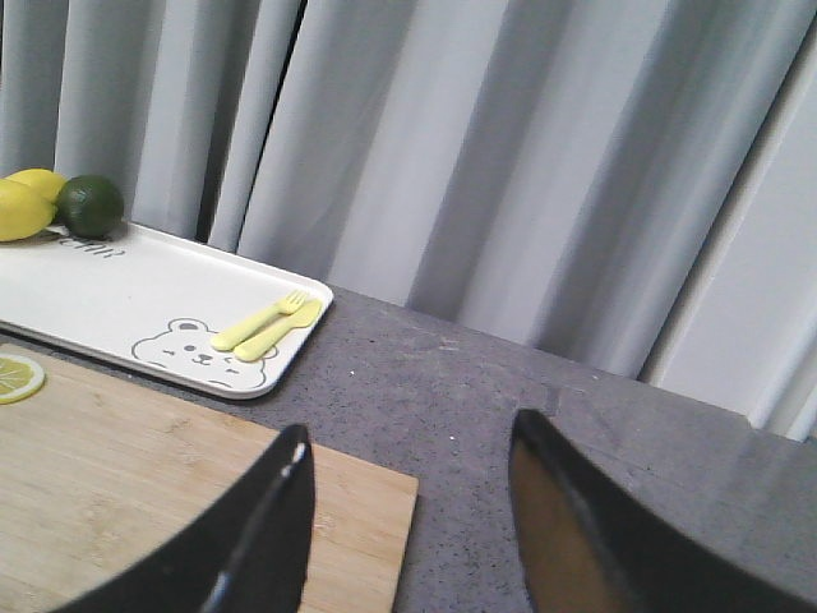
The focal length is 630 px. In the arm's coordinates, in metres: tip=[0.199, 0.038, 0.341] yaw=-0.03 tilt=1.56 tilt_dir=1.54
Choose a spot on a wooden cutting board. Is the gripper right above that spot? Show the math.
Wooden cutting board: pixel (111, 462)
Where the gripper would land: below the image
Offset right in the image ≈ -0.143 m
Offset up in the image ≈ 0.229 m
Image right, in the arm's axes = (cos(yaw), sin(yaw)) = (cos(-0.03), sin(-0.03)) = (1.000, -0.030)
Image up, in the arm's axes = (-sin(yaw), cos(yaw)) = (0.030, 1.000)
Move = offset right * image right + offset up * image up = -0.143 * (1.000, -0.030) + 0.229 * (0.030, 1.000) = (-0.136, 0.233) m
New position = tip + move = (0.199, 0.038) + (-0.136, 0.233) = (0.063, 0.271) m
Distance to move = sqrt((-0.136)^2 + 0.233^2) = 0.270 m
Lined up (within 0.02 m)? 0.270 >= 0.02, so no
